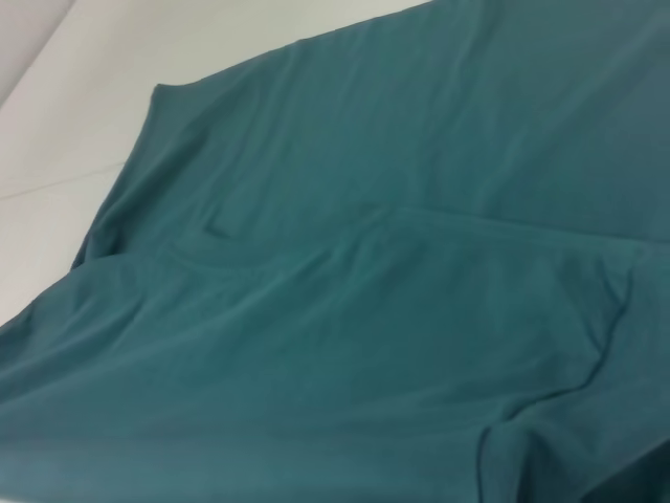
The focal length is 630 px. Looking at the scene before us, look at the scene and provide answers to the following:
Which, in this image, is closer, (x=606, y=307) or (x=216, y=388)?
(x=606, y=307)

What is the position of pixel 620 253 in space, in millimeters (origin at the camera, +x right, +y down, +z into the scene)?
(130, -1, 297)

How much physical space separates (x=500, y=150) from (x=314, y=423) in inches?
7.37

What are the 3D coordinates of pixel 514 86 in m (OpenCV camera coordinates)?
(0.108, -0.104, 0.397)

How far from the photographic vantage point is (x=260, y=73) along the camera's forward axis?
59.5 cm

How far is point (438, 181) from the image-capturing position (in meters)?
0.381

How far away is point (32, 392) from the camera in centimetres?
47.3

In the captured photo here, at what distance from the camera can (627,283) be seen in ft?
0.942

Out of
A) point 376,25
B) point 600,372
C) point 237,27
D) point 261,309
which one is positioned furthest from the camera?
point 237,27

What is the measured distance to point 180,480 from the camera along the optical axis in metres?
0.346

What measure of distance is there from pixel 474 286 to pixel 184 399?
0.614 feet

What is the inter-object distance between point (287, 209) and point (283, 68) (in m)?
0.187

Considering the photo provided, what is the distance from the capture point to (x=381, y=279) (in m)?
0.359

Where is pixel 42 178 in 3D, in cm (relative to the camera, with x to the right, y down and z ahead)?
(-34.7, -8.8, 74.5)

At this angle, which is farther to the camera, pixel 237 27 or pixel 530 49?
pixel 237 27

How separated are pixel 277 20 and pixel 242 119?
5.78 inches

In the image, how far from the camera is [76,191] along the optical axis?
0.674 metres

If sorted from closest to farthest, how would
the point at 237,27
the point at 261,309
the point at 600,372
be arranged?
1. the point at 600,372
2. the point at 261,309
3. the point at 237,27

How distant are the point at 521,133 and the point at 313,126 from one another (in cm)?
17.8

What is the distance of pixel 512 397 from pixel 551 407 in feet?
0.059

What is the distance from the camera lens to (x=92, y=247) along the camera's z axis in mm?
561

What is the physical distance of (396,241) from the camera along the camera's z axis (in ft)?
1.214
